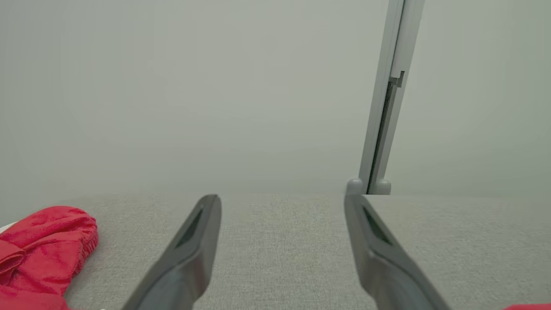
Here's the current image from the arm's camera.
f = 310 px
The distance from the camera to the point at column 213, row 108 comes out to 71.5 cm.
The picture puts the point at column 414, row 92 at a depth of 70.5 cm.
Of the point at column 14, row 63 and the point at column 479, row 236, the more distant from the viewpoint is the point at column 14, row 63.
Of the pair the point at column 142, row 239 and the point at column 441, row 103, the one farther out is the point at column 441, row 103.
